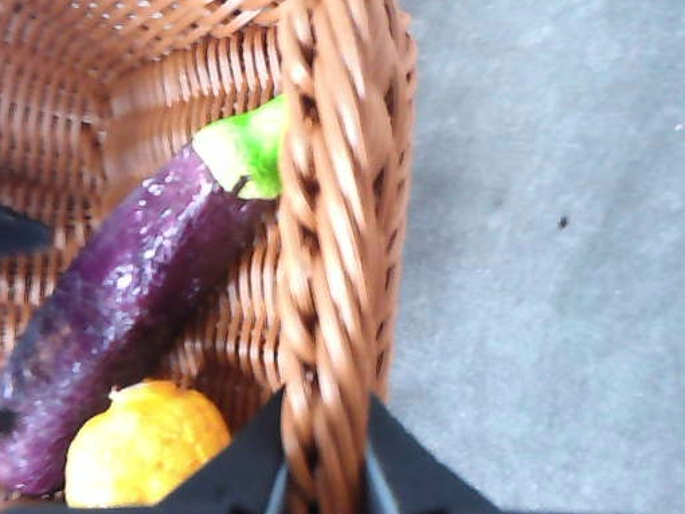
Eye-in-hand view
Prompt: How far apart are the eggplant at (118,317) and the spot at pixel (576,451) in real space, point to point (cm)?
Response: 15.0

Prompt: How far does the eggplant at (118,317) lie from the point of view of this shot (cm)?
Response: 17.8

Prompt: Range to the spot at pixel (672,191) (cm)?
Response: 19.4

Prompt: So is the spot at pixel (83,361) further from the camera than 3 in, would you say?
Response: yes

